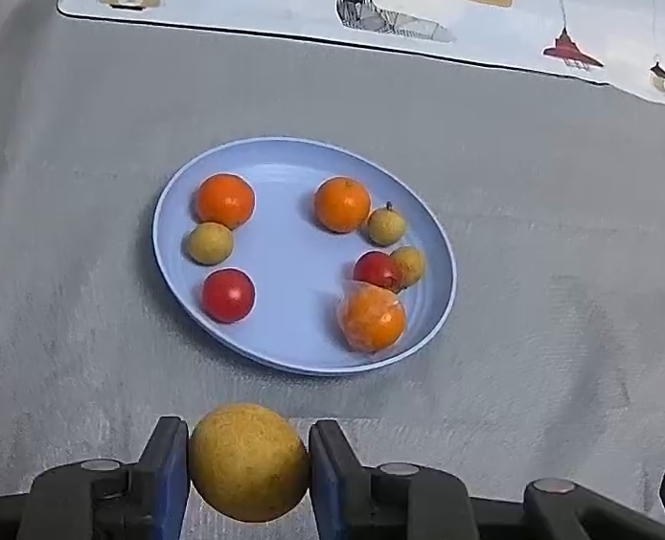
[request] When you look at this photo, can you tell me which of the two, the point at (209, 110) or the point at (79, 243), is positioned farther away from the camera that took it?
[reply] The point at (209, 110)
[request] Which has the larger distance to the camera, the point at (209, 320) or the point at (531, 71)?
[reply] The point at (531, 71)
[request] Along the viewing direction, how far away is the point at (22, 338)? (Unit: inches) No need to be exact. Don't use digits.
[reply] Fifteen inches
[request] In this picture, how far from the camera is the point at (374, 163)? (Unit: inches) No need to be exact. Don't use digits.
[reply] Twenty-two inches
